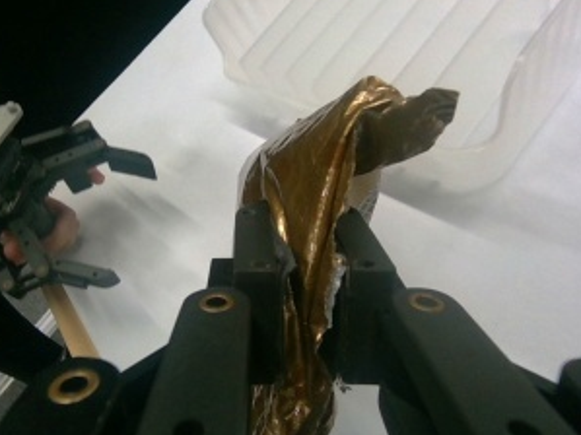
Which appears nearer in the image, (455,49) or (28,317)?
(455,49)

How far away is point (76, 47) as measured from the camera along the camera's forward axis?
545mm

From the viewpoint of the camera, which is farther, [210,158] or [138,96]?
[138,96]

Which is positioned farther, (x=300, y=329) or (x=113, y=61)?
(x=113, y=61)

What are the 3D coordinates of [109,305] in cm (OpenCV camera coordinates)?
(-14.9, 7.3, 33.7)

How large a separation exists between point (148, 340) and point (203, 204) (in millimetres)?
115

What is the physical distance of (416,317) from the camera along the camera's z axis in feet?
0.231

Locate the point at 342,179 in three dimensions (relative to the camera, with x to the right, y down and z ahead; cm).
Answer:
(1.1, -0.8, 9.6)

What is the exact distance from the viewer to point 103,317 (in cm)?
33.3

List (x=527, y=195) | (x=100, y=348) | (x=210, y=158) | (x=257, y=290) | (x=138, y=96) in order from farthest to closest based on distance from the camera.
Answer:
(x=138, y=96)
(x=210, y=158)
(x=100, y=348)
(x=527, y=195)
(x=257, y=290)

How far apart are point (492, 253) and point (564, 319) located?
45 mm

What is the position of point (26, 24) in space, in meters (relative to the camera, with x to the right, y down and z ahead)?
(-0.329, -0.241, 0.495)

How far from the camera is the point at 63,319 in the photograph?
0.352m

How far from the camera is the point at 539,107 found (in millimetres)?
241

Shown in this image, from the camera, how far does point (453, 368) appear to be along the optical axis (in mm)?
59

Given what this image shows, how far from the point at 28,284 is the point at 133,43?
0.445 meters

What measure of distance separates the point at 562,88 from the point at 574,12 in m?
0.057

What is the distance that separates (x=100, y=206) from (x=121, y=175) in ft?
0.124

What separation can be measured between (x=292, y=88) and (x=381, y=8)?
85 millimetres

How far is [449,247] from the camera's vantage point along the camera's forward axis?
0.250 m

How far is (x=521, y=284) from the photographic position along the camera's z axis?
0.742 ft

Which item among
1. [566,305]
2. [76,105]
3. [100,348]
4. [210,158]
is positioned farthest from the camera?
[76,105]

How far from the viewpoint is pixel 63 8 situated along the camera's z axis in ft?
1.693
